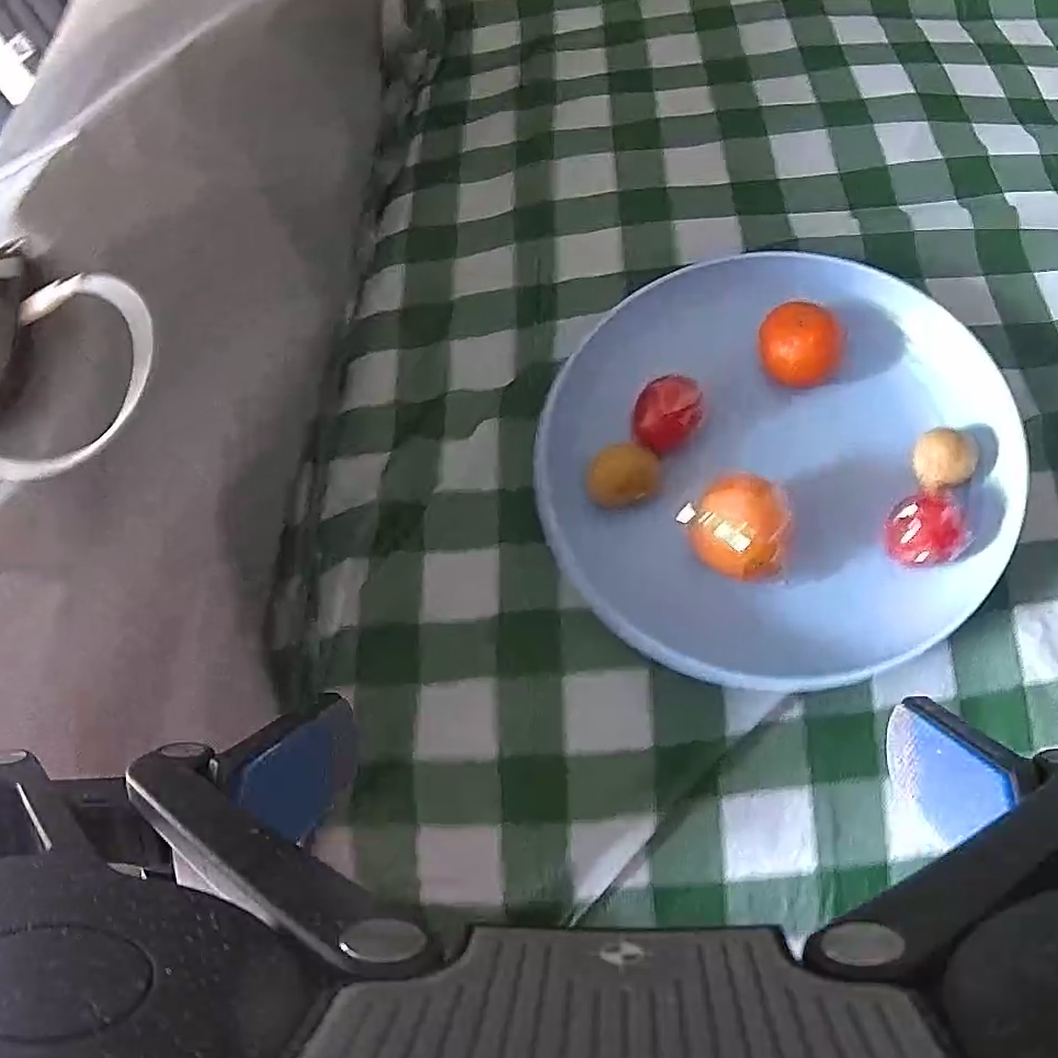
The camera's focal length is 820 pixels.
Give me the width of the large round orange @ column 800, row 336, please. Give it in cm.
3.6
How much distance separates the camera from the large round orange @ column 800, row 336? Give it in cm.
33.4
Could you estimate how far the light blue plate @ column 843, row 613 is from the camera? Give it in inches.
11.8
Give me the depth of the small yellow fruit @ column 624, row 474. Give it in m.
0.324
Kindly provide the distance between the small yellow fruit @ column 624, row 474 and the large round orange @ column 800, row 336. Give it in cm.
9.5
